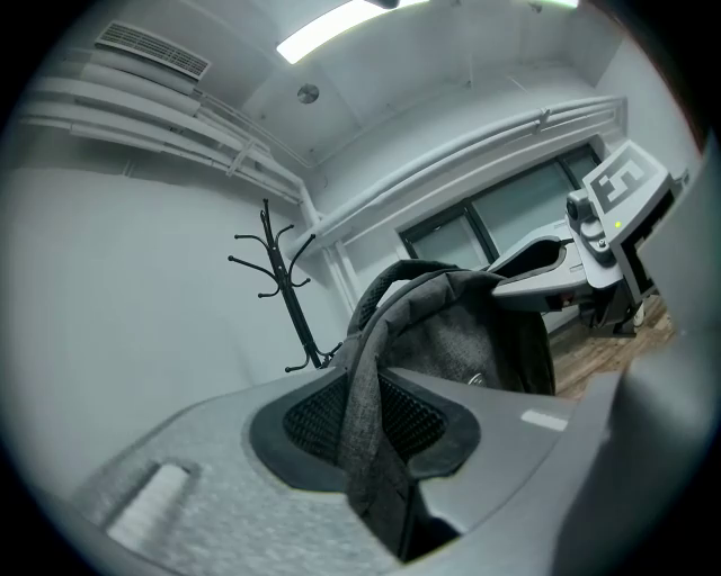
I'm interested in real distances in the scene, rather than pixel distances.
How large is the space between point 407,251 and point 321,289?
3.942 feet

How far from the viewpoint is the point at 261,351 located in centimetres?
116.6

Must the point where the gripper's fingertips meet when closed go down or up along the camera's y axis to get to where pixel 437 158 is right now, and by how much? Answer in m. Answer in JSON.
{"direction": "up", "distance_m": 1.160}

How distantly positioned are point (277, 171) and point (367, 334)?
2.102 m

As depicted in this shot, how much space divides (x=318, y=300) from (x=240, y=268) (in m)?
0.989

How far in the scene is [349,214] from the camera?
1.603 m

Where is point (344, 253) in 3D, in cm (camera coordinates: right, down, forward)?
(-18.5, -38.0, 201.8)

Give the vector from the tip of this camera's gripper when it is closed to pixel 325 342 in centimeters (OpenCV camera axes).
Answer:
(-39.4, 59.4, 171.7)

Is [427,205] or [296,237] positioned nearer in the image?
[427,205]

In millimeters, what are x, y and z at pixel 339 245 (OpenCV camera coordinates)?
(-241, -480, 2028)

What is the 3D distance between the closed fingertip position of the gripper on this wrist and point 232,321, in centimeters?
135.1

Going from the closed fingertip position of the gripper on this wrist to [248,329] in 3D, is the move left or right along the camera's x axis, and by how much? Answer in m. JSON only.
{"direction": "left", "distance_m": 0.860}

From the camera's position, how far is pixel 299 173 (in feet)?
6.778

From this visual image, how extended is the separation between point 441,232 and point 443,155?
102.7cm

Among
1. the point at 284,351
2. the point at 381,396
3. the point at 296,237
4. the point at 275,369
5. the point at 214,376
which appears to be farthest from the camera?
the point at 296,237

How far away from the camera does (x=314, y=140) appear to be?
187.4 cm

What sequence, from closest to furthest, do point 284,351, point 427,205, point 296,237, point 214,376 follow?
point 214,376, point 284,351, point 427,205, point 296,237

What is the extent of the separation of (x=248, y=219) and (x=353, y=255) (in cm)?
130.8

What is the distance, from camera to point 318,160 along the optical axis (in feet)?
6.854

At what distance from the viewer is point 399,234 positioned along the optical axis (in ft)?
7.105

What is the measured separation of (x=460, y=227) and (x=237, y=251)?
2.514 m

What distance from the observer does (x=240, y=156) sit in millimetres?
1111

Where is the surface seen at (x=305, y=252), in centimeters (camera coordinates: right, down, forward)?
(-66.9, -40.7, 204.5)

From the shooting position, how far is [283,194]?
1.838m

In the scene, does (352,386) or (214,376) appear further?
(214,376)

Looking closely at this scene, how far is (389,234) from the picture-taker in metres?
1.985
